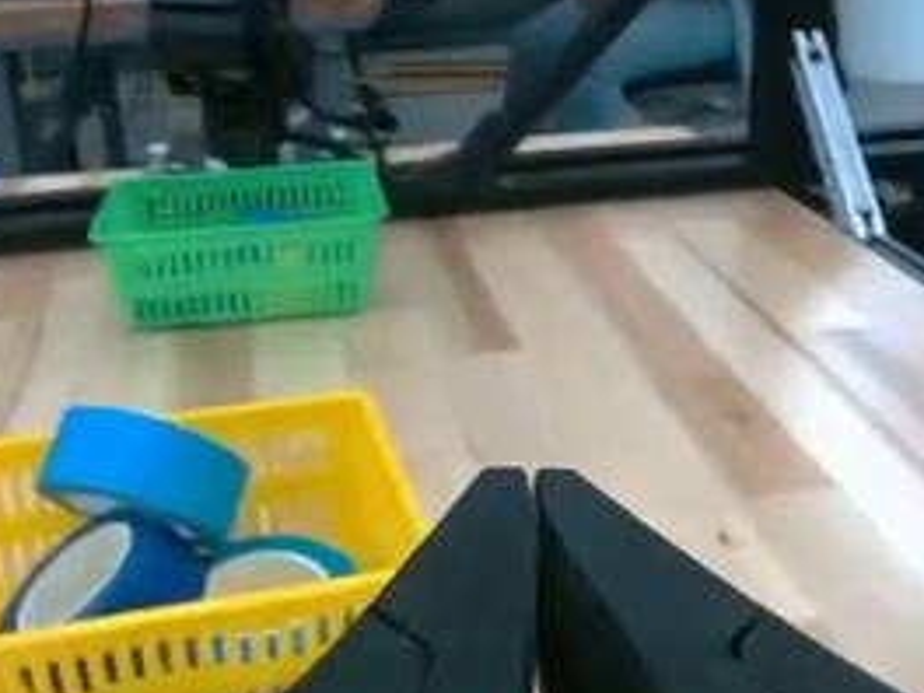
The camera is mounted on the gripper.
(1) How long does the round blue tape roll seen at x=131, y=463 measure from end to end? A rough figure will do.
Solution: 57 millimeters
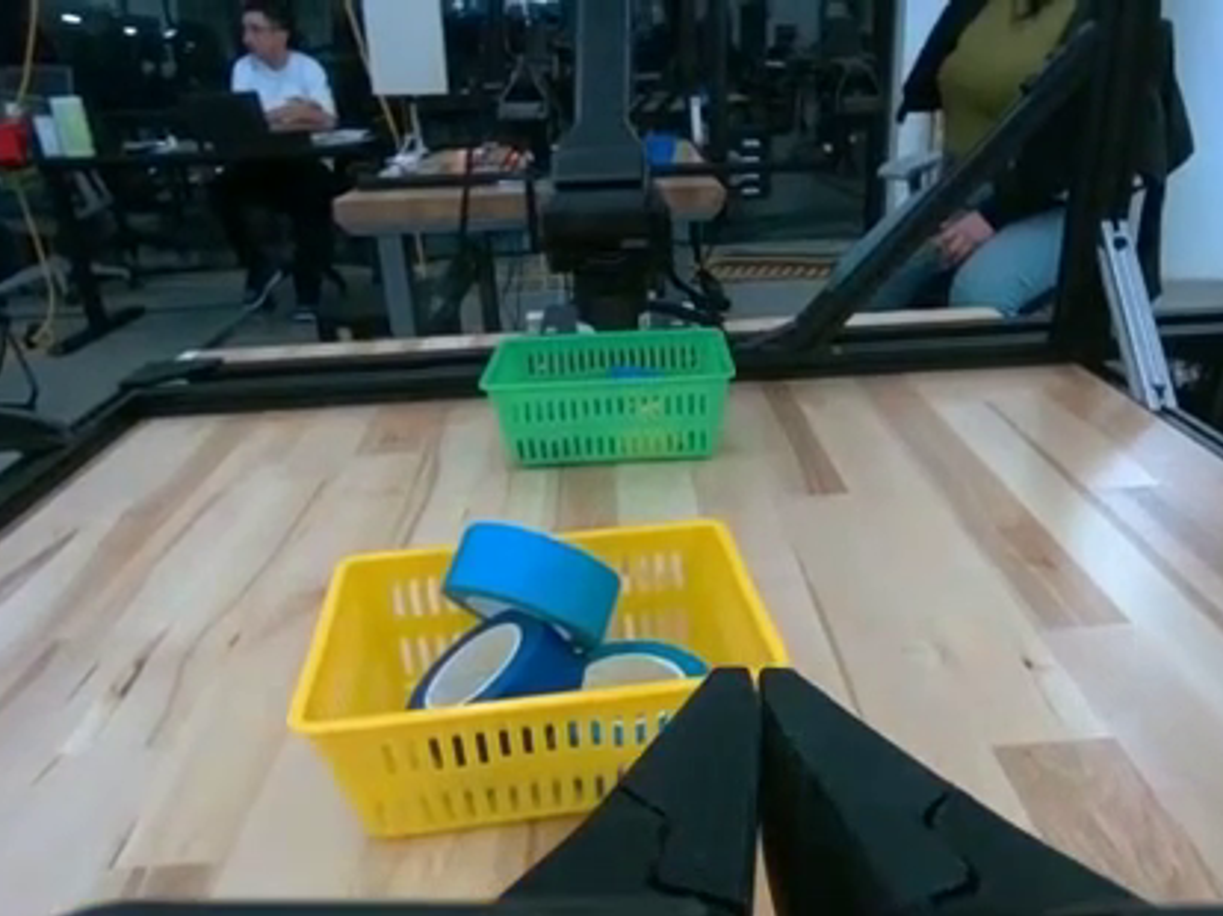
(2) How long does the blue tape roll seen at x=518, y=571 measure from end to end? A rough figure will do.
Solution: 57 millimeters
